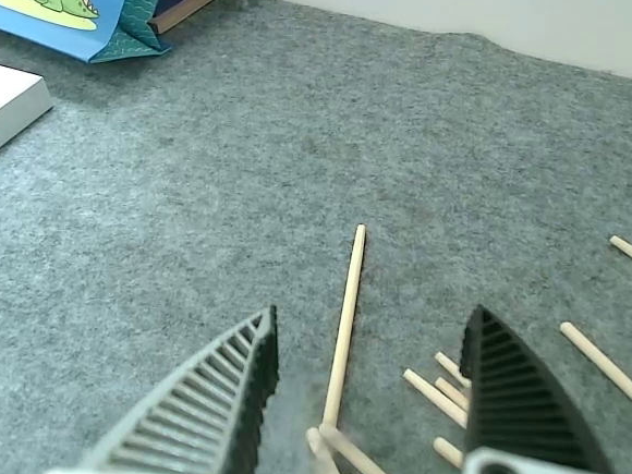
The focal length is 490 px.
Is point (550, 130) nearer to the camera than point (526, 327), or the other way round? point (526, 327)
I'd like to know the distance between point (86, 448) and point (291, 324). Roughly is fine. 10 cm
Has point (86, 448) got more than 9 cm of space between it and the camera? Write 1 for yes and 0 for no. 1
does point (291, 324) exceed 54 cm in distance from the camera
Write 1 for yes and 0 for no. 0
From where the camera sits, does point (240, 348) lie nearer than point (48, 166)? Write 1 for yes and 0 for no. 1
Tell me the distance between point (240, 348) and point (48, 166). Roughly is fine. 24 cm
